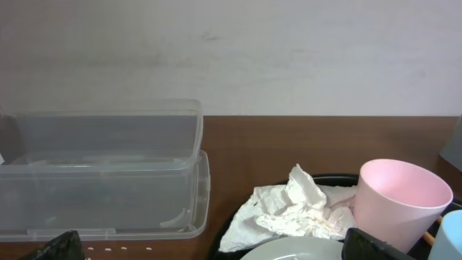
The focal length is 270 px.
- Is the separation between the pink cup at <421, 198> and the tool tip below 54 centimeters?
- yes
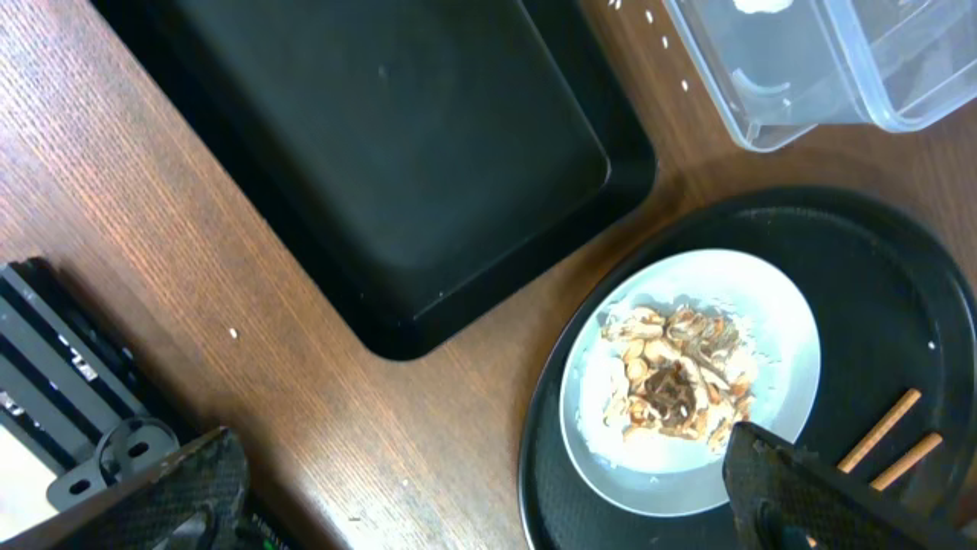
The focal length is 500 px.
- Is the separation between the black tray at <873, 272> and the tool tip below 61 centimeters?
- yes
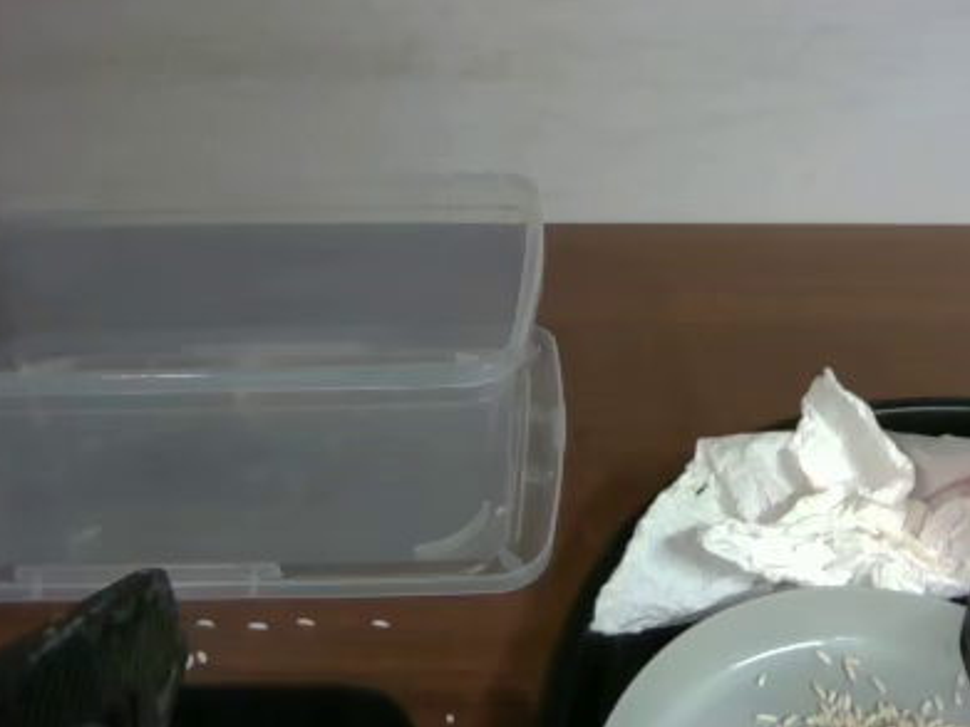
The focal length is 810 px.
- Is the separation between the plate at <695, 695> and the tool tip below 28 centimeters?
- yes
